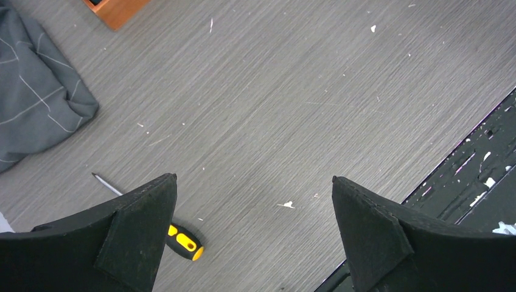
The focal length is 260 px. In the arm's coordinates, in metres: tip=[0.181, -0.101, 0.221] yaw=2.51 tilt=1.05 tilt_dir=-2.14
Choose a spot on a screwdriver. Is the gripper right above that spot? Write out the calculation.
Screwdriver: at (183, 243)
Spot straight below the gripper: (272, 188)
Gap right in the image: about -0.110 m
Gap up in the image: about -0.069 m
Image right, in the arm's axes = (cos(yaw), sin(yaw)) = (cos(2.51), sin(2.51)) = (-0.807, 0.590)
Image up, in the arm's axes = (-sin(yaw), cos(yaw)) = (-0.590, -0.807)
Move = gap right * image right + gap up * image up = -0.110 * (-0.807, 0.590) + (-0.069) * (-0.590, -0.807) = (0.129, -0.009) m
Goal = tip + move = (0.181, -0.101) + (0.129, -0.009) = (0.310, -0.110) m
Length of the move = sqrt(0.129^2 + (-0.009)^2) = 0.129 m
Lined up (within 0.02 m)? 0.129 >= 0.02, so no
